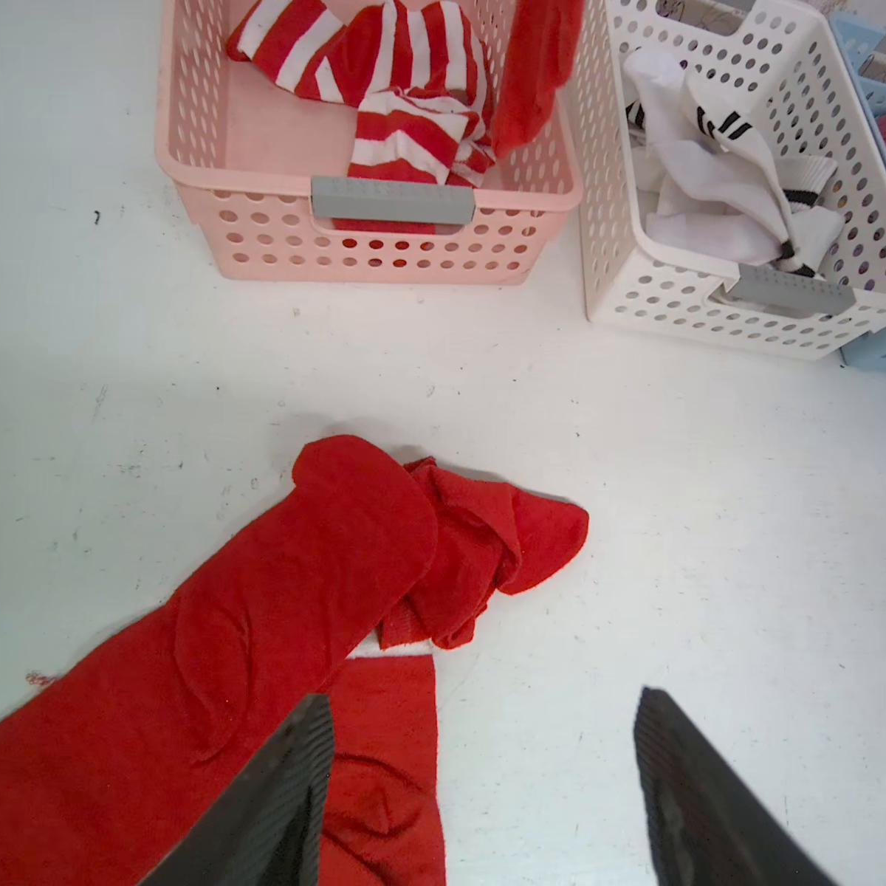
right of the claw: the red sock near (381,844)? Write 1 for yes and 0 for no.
0
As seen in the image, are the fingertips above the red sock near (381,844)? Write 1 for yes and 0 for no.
1
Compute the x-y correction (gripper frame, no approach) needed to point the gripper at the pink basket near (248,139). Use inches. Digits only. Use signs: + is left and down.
6.3, -4.1
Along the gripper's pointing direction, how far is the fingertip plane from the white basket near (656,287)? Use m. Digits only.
0.249
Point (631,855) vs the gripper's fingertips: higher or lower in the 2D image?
lower
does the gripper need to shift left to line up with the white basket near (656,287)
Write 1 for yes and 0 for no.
0
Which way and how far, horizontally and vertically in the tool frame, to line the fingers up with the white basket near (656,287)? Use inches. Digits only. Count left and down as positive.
-4.1, -1.0
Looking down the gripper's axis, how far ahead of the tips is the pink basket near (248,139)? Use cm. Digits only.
32.0
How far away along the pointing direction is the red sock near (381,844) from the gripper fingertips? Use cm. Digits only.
5.3
